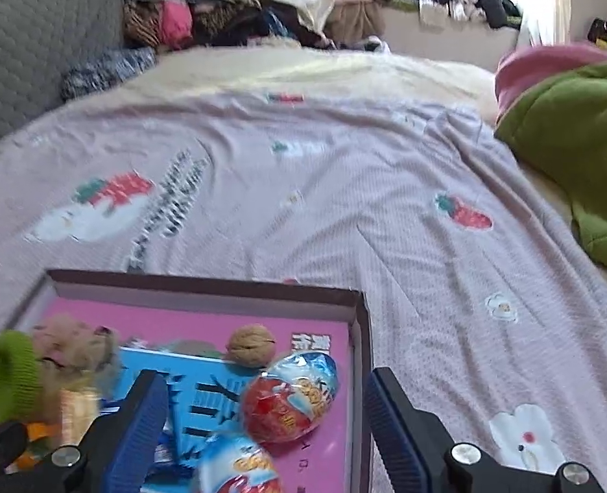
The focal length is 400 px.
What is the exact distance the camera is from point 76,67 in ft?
3.493

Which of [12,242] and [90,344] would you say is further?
[12,242]

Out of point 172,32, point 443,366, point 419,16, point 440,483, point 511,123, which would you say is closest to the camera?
point 440,483

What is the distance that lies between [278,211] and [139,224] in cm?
16.2

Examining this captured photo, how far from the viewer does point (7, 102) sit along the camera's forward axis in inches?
31.62

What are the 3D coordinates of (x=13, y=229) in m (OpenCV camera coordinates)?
(-0.376, -0.028, 0.421)

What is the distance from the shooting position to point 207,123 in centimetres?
66.7

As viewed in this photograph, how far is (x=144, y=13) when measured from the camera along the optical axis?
142.2 centimetres

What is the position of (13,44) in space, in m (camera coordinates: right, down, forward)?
(-0.793, -0.595, 0.795)

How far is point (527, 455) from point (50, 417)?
329mm

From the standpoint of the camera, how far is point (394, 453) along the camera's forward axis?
0.278 feet

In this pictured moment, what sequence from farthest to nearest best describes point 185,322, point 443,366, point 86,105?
point 86,105 → point 185,322 → point 443,366

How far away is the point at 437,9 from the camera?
2171 mm

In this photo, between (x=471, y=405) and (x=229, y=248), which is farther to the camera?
(x=229, y=248)

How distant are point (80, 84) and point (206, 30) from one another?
0.744 meters

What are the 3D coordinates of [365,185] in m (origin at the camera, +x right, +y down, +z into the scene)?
(0.079, -0.078, 0.498)

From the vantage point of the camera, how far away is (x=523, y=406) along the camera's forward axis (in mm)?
254

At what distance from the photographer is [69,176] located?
52.7cm

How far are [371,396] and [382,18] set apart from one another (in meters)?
2.683

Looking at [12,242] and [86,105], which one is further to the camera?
[86,105]

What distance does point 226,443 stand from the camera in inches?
7.61

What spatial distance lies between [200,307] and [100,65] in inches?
44.99

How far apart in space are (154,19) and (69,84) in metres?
0.623
